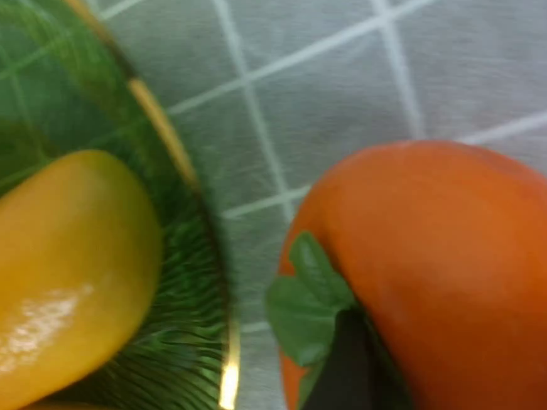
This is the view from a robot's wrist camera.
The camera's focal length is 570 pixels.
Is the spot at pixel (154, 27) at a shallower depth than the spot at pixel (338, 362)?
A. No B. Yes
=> A
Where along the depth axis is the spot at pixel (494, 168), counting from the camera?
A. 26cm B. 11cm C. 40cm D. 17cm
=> B
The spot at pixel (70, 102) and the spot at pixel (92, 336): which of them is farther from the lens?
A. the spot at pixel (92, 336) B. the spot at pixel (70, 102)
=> B
